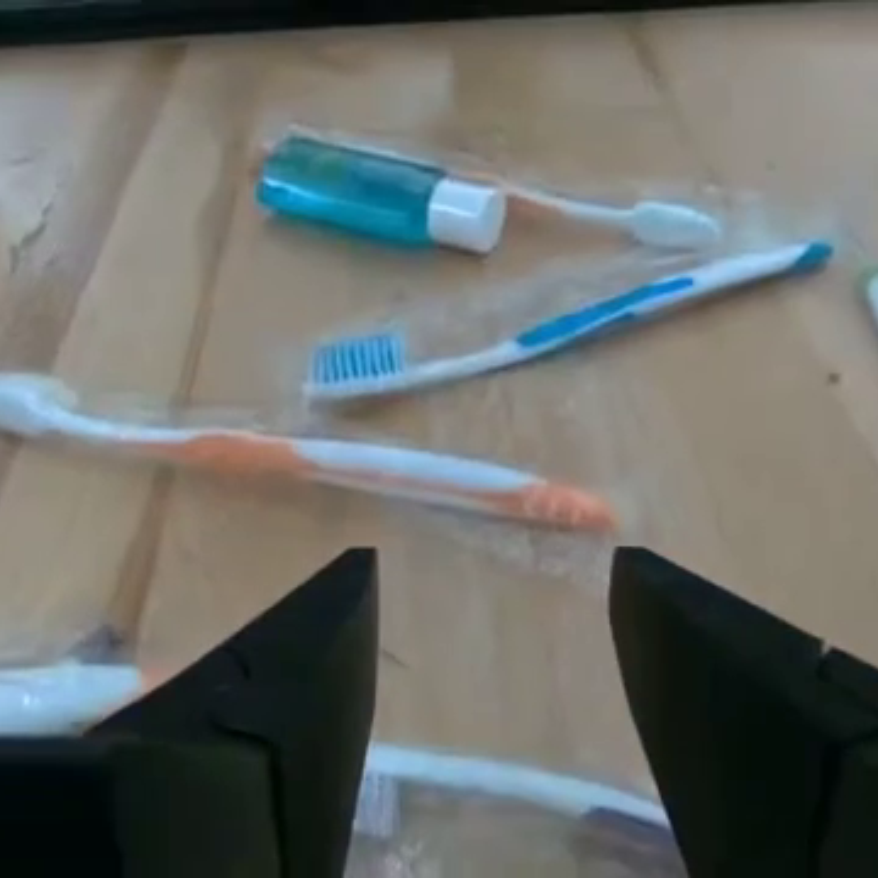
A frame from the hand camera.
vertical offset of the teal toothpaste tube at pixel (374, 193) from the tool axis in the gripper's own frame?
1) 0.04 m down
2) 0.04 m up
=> 2
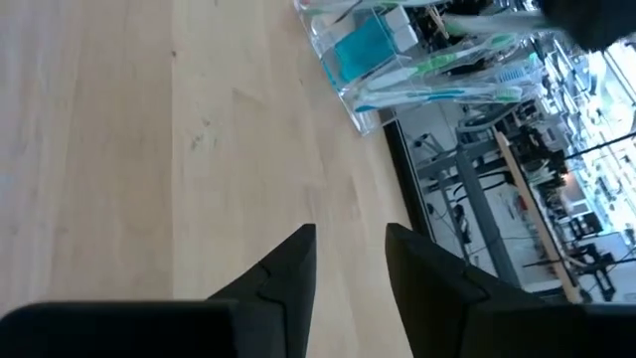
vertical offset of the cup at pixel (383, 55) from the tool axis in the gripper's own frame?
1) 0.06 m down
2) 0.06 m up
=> 2
